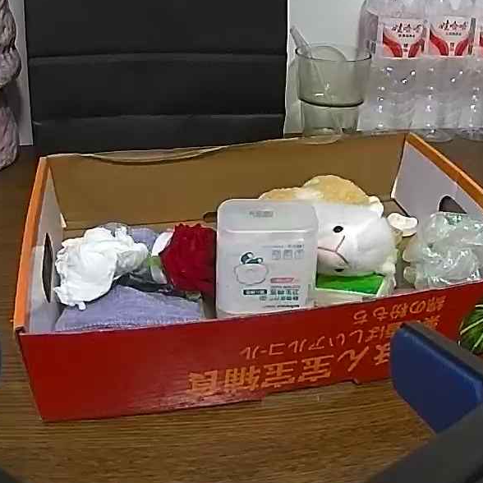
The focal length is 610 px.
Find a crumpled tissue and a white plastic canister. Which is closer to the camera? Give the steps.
Crumpled tissue: at (94, 264), depth ≈ 41.8 cm
White plastic canister: at (264, 255), depth ≈ 37.5 cm
Compare the depths: 37.5 < 41.8
Closer to the camera: white plastic canister
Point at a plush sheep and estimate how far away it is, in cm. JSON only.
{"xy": [351, 235], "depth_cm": 39.5}
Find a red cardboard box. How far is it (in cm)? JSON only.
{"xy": [281, 366], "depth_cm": 33.5}
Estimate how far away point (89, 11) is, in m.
0.567
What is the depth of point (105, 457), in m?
0.311
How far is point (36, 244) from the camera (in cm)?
39.6
